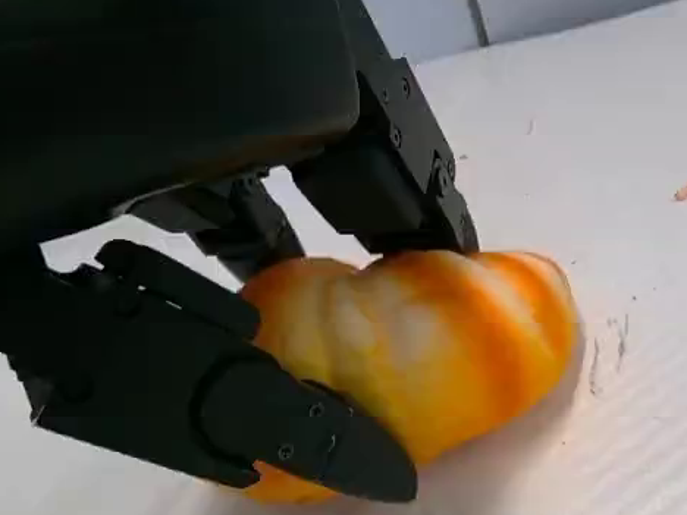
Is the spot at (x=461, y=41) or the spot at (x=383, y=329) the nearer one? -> the spot at (x=383, y=329)
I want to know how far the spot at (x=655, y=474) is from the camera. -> 0.115 meters
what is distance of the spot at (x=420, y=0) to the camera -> 0.443 meters
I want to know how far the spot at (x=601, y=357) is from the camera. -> 0.146 meters
